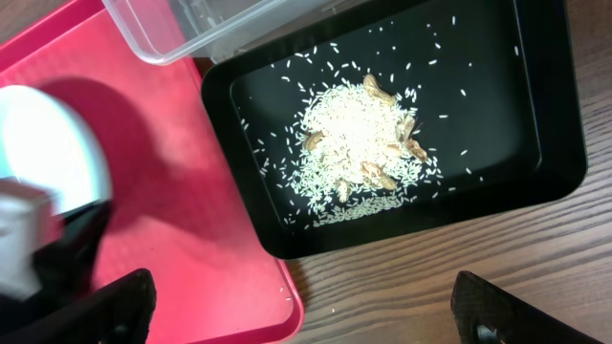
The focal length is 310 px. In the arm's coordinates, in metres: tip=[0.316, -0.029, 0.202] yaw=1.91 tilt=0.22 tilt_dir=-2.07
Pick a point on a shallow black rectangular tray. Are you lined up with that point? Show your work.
Shallow black rectangular tray: pixel (514, 124)
Spot straight below the gripper: (336, 152)
Error right in the picture ≈ 0.149 m
Error up in the picture ≈ 0.029 m
Picture right, in the arm's axes = (cos(yaw), sin(yaw)) = (cos(1.91), sin(1.91)) = (-0.333, 0.943)
Picture up, in the arm's axes = (-sin(yaw), cos(yaw)) = (-0.943, -0.333)
Move = error right × picture right + error up × picture up = 0.149 × (-0.333, 0.943) + 0.029 × (-0.943, -0.333) = (-0.077, 0.131) m
Goal = tip + move = (0.316, -0.029) + (-0.077, 0.131) = (0.239, 0.102) m
Distance to move = √((-0.077)² + 0.131²) = 0.152 m
Lined up (within 0.02 m)? 0.152 ≥ 0.02, so no
